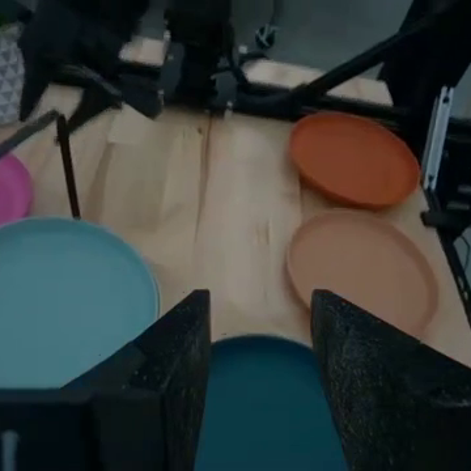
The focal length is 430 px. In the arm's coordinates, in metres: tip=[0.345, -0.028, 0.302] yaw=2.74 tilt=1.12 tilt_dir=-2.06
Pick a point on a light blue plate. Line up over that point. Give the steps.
Light blue plate: at (38, 298)
Where the gripper would land: below the picture
Gap right in the picture ≈ -0.144 m
Gap up in the picture ≈ 0.162 m
Picture right, in the arm's axes = (cos(yaw), sin(yaw)) = (cos(2.74), sin(2.74)) = (-0.920, 0.391)
Picture up, in the arm's axes = (-sin(yaw), cos(yaw)) = (-0.391, -0.920)
Move = gap right × picture right + gap up × picture up = -0.144 × (-0.920, 0.391) + 0.162 × (-0.391, -0.920) = (0.069, -0.205) m
Goal = tip + move = (0.345, -0.028) + (0.069, -0.205) = (0.414, -0.233) m
Length of the move = √(0.069² + (-0.205)²) = 0.216 m
Lined up to begin with (within 0.02 m)? 0.216 ≥ 0.02, so no
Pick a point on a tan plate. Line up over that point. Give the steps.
Tan plate: at (352, 257)
Where the gripper would land: below the picture
Gap right in the picture ≈ 0.193 m
Gap up in the picture ≈ 0.292 m
Picture right, in the arm's axes = (cos(yaw), sin(yaw)) = (cos(2.74), sin(2.74)) = (-0.920, 0.391)
Picture up, in the arm's axes = (-sin(yaw), cos(yaw)) = (-0.391, -0.920)
Move = gap right × picture right + gap up × picture up = 0.193 × (-0.920, 0.391) + 0.292 × (-0.391, -0.920) = (-0.292, -0.193) m
Goal = tip + move = (0.345, -0.028) + (-0.292, -0.193) = (0.053, -0.221) m
Length of the move = √((-0.292)² + (-0.193)²) = 0.350 m
Lined up to begin with (within 0.02 m)? 0.350 ≥ 0.02, so no
